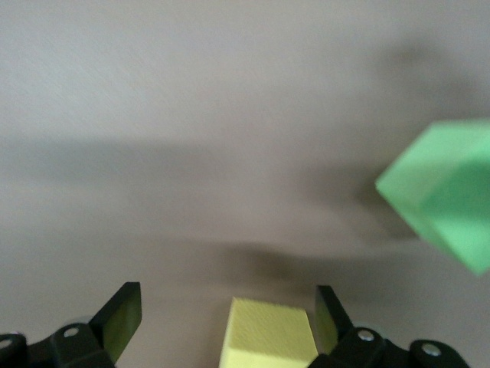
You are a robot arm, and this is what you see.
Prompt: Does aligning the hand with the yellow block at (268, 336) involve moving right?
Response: yes

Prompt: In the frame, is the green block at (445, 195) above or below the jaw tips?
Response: above

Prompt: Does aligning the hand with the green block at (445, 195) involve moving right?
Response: yes

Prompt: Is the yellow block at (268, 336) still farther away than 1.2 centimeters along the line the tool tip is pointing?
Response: yes

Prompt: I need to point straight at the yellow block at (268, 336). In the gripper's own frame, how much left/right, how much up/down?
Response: 2.4 centimeters to the right, 3.6 centimeters down

